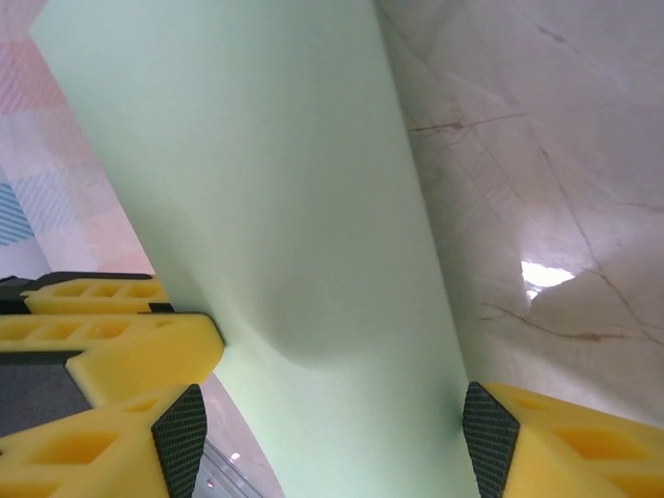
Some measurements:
[request] How close are the fingertips to the mint-green paper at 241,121, distance-wise in mm? Roughly is fine.
[reply] 66 mm
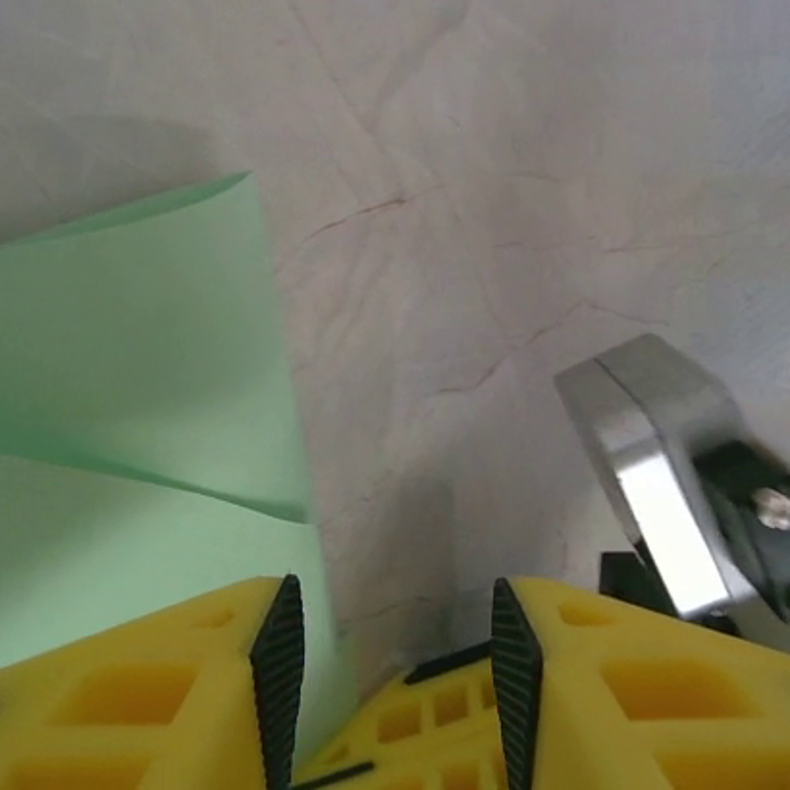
[request] How close are the fingertips to the mint-green paper at 43,442, distance-wise in mm? Roughly is fine.
[reply] 56 mm
